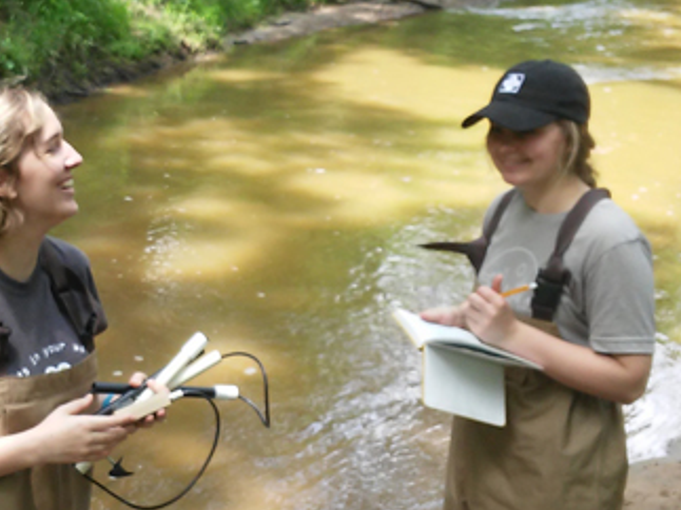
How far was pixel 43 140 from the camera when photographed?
2347 millimetres

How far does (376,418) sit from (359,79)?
24.3 feet

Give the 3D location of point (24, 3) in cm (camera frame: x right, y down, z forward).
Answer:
(-270, -216, 1082)

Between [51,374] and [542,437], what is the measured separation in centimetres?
103

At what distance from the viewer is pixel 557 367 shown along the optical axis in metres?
2.66

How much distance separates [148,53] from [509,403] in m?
9.90

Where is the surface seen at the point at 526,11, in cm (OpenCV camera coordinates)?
(238, -317, 1720)

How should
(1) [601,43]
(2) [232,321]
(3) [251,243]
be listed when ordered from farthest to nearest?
(1) [601,43], (3) [251,243], (2) [232,321]

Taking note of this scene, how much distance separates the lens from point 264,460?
5118mm

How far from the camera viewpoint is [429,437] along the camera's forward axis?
542 centimetres

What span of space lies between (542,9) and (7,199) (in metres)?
15.8

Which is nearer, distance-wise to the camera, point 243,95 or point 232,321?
point 232,321

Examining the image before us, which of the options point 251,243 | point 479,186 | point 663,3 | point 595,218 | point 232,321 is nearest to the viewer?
point 595,218

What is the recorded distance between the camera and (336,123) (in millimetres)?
10736

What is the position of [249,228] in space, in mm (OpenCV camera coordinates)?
(-552, -160, 7918)

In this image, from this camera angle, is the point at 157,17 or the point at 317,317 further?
the point at 157,17

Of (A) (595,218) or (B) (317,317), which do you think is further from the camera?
(B) (317,317)

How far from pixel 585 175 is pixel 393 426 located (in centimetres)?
280

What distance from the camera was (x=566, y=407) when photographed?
2737 millimetres

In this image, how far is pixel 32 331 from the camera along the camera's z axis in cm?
233

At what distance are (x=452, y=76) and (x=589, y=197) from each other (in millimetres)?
10238

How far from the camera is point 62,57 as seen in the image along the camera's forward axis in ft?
35.9

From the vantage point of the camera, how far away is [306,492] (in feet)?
16.1
